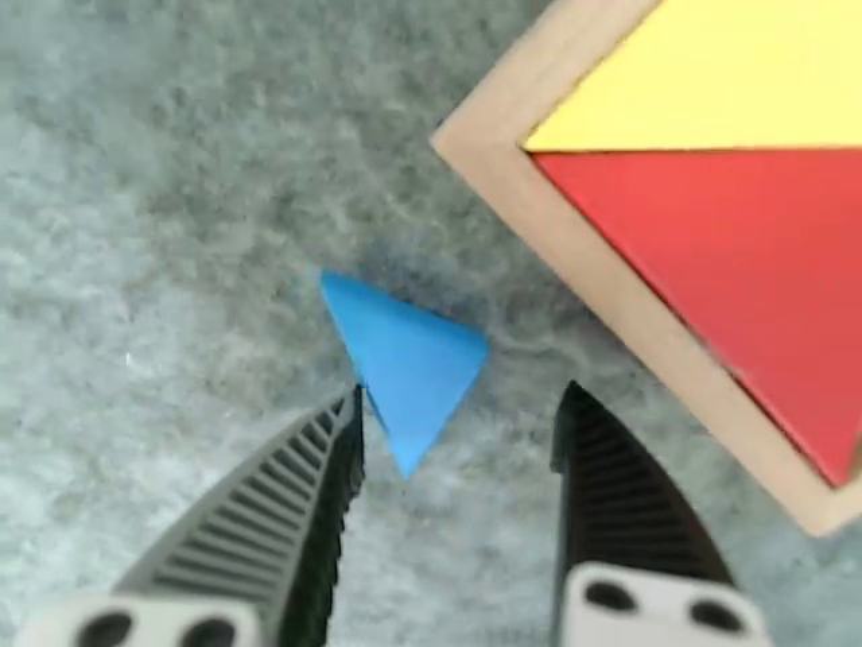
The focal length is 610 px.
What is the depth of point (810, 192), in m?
0.10
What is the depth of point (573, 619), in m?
0.07
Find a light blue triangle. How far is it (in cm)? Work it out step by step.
Position in the image: (403, 357)
Edges: (358, 377), (470, 327)
Size in pixels = √((470 − 358)² + (377 − 327)²) = 123 px
Actual size ≈ 2.2 cm
Depth = focal length × actual size ÷ size in pixels = 610 × 2.2 ÷ 123 = 10.9 cm
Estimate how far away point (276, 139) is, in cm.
10.3
